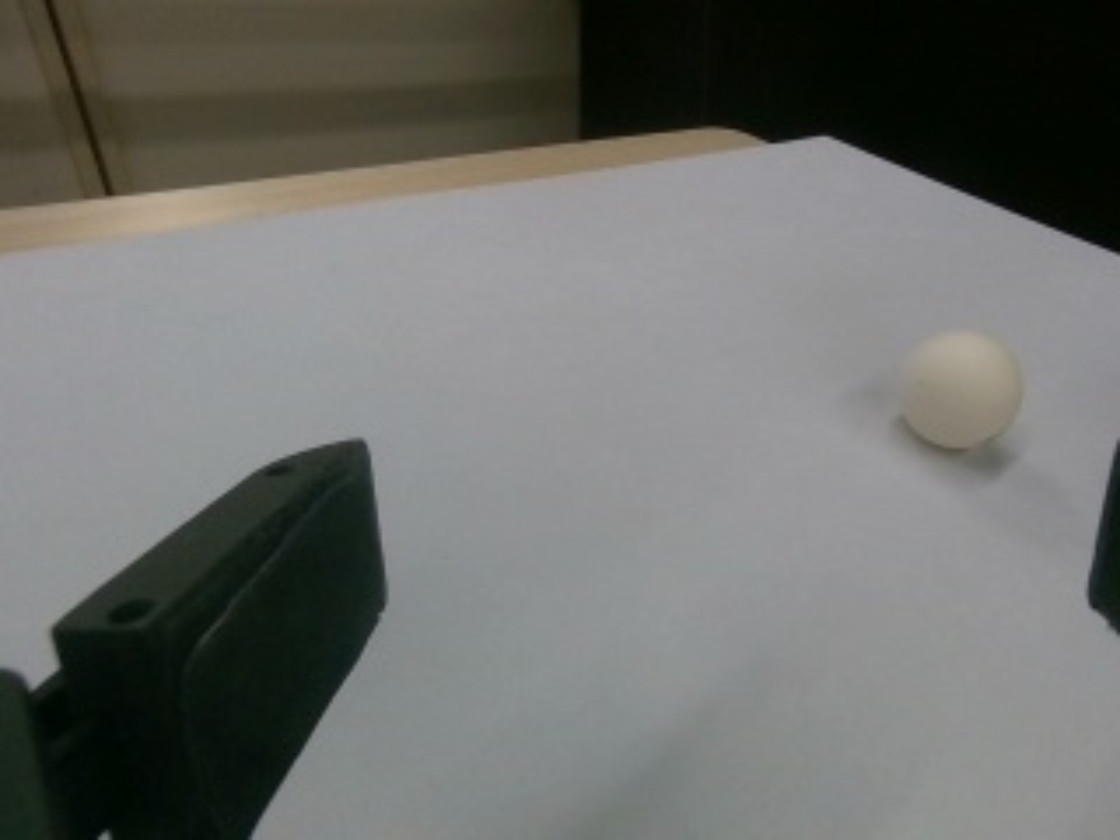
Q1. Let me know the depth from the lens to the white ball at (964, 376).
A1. Roughly 9 inches from the viewpoint.

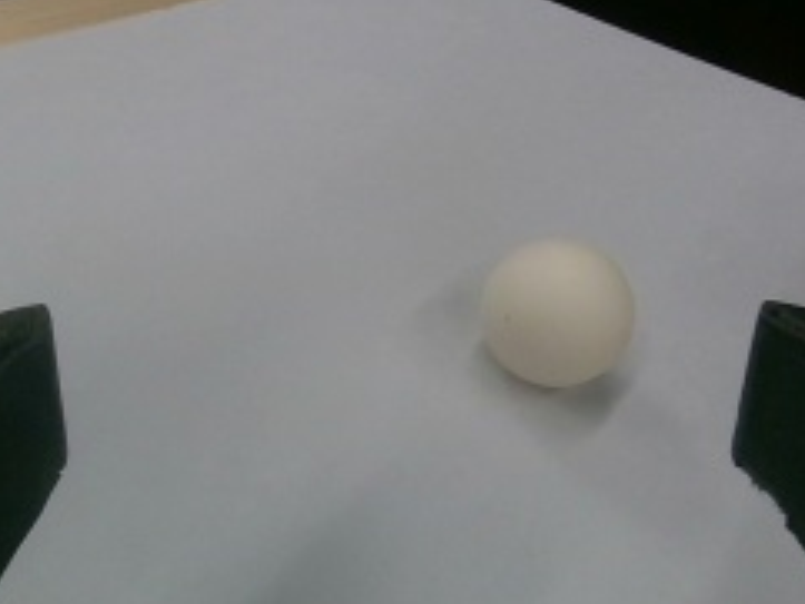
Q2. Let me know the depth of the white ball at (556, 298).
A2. Roughly 7 inches from the viewpoint.

